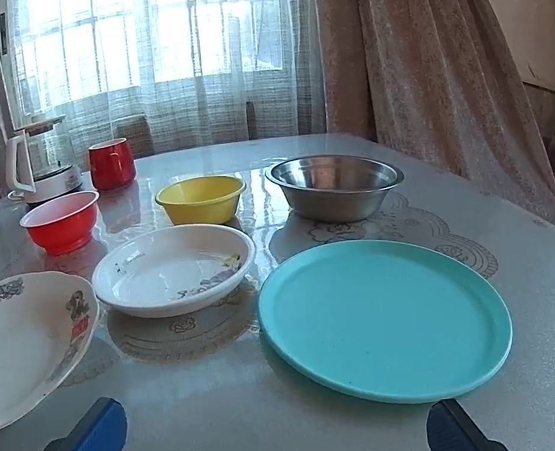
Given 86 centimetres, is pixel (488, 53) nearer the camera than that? no
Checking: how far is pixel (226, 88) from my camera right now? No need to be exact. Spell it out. one hundred sixteen centimetres
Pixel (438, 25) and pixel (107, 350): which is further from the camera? pixel (438, 25)
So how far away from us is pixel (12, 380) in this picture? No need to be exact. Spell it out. twenty-one centimetres
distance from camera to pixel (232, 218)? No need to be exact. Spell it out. forty-eight centimetres
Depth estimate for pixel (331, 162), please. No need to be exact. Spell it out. fifty-two centimetres
